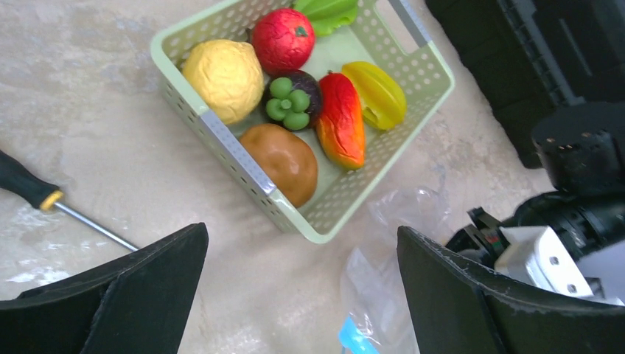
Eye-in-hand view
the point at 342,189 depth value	0.34 metres
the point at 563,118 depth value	0.25 metres
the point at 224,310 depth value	0.30 metres
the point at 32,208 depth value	0.24 metres
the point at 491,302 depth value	0.07 metres
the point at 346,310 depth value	0.36 metres
